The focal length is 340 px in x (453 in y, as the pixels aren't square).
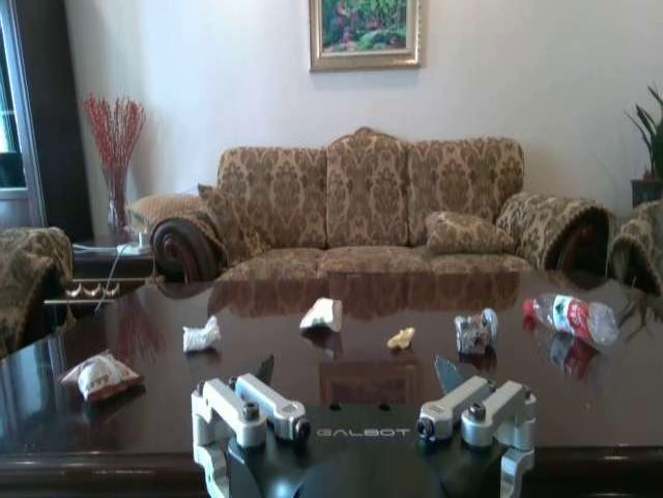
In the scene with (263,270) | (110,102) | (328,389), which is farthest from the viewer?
(110,102)

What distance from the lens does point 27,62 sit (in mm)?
2156

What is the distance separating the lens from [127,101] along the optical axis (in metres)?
2.572

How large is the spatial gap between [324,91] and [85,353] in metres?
2.099

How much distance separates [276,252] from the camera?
2.079 meters

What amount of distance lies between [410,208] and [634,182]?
1.567 m

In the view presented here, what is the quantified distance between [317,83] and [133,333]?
2.006 metres

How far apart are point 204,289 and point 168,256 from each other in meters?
0.659

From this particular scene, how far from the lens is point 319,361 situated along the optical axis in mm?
712

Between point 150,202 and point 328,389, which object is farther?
point 150,202

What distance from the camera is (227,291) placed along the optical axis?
1.195 metres

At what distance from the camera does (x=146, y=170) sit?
8.642ft

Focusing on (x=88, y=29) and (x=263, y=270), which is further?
(x=88, y=29)

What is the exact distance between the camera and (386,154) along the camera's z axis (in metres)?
2.250

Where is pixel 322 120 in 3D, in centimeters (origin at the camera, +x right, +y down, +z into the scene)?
(-9.2, -74.8, 252.9)

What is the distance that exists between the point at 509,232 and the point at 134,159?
8.887ft

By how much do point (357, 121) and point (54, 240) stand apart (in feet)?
6.181

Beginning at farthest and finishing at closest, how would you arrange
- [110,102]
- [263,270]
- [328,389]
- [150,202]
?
[110,102] > [150,202] > [263,270] > [328,389]

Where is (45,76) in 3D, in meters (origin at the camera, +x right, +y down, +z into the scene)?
(-1.966, -0.903, 2.277)

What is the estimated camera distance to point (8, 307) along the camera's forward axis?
1182 mm

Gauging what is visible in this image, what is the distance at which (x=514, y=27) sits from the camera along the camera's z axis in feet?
7.772

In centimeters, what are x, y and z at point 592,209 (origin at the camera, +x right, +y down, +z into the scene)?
(117.8, -15.5, 153.5)

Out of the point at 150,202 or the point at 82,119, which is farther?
the point at 82,119
